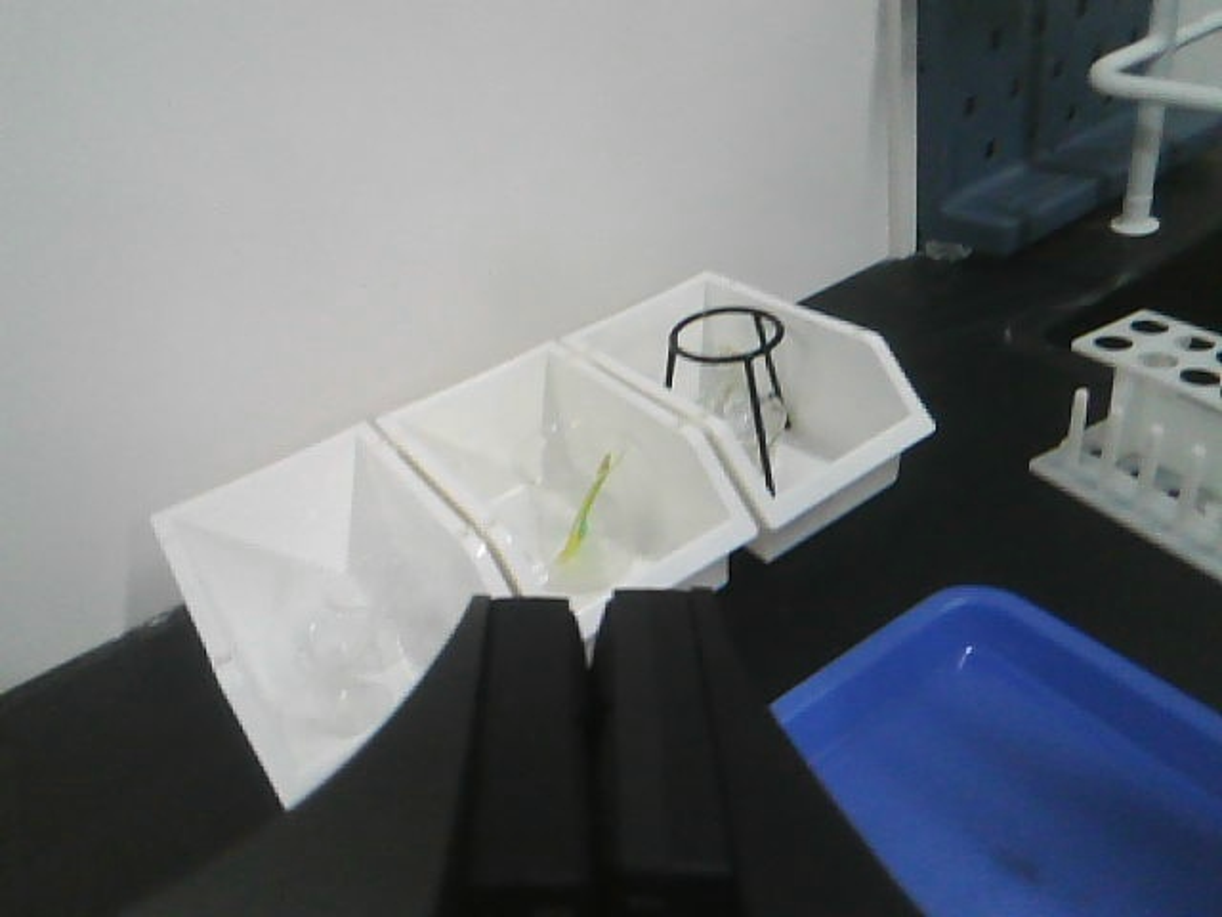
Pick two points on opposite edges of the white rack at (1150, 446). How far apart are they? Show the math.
Physical span: about 14.1 cm
Opposite edges: (1125, 523), (1192, 324)
Span in pixels = sqrt((1192 - 1125)^2 + (523 - 324)^2) = 210 px
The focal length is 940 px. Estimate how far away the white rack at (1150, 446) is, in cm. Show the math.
Depth = focal length * physical span / span in pixels = 940 * 14.1 / 210 = 63.1 cm
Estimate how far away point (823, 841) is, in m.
0.078
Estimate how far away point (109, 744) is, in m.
0.608
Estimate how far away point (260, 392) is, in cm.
68.4
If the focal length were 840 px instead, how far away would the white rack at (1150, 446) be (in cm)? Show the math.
Depth = focal length * physical span / span in pixels = 840 * 14.1 / 210 = 56.4 cm
